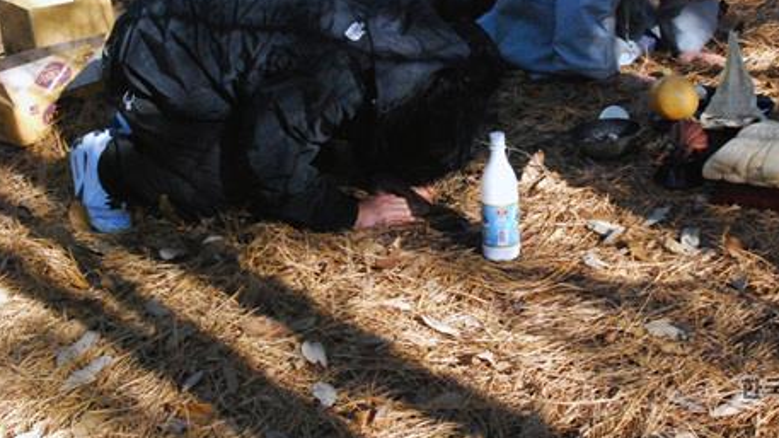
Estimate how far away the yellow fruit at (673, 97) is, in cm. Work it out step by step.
Edge pixels: (651, 97), (701, 97)
Real size ≈ 19.8 cm
Size in the image = 701 − 651 = 50 px
Focal length ≈ 810 px
Distance = focal length × real size ÷ size in the image = 810 × 19.8 ÷ 50 = 320.8 cm
